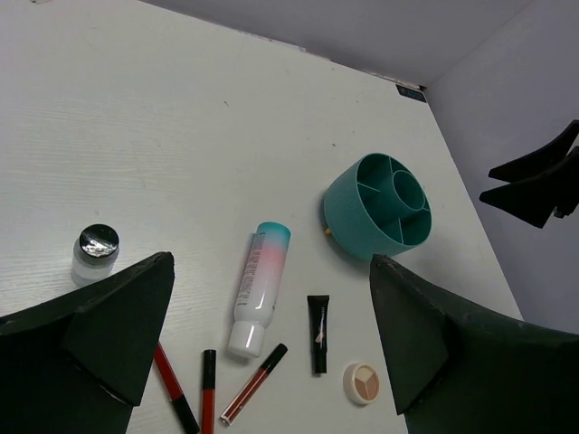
[request] In the camera frame (x right, y down, z forward), what are the coordinates of the dark lid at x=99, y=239 if the origin is placed at the point where the gripper's fingertips meet? Use millimetres.
[reply] -143, -2, 137
